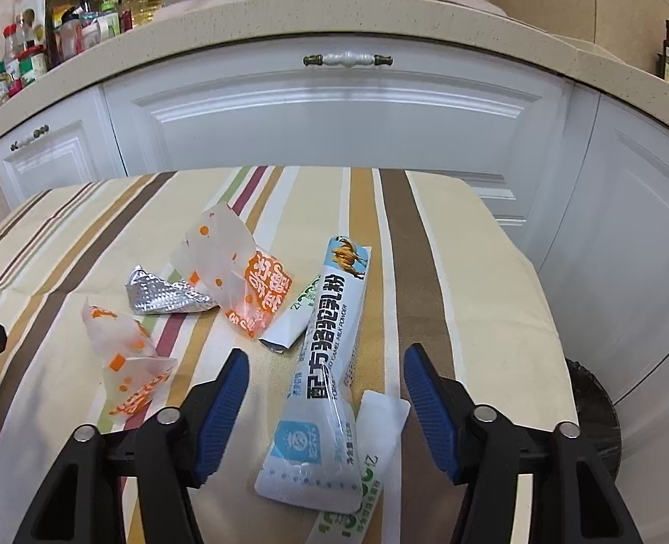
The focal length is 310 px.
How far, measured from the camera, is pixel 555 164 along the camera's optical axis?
460 mm

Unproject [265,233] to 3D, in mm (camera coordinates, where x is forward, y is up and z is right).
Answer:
(239, 30, -54)

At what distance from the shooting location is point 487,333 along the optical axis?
164 millimetres

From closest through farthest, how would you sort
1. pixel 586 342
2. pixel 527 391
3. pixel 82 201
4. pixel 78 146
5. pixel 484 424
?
pixel 484 424 < pixel 527 391 < pixel 82 201 < pixel 78 146 < pixel 586 342

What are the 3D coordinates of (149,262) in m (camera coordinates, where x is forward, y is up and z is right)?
(0.216, 0.008, -0.147)

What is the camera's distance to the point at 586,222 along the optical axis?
1.350 feet

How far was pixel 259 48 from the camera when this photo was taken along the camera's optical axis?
328mm

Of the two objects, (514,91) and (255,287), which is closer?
(255,287)

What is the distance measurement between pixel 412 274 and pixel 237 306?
0.113 m

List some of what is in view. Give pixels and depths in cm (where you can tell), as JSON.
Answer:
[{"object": "black trash bin", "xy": [594, 416]}, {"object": "striped tablecloth", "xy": [428, 266], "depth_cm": 20.9}, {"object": "silver foil scrap", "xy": [159, 299], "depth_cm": 17.1}]

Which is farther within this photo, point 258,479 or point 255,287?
point 255,287

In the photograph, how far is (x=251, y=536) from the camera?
8.8 centimetres

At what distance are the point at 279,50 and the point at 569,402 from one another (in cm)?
47.0

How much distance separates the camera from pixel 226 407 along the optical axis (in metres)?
0.089

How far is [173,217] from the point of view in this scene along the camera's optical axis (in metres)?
0.266

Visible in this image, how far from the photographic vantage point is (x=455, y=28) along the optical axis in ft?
0.989

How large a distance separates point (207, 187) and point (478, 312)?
288 mm

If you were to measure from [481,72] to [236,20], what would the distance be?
354mm
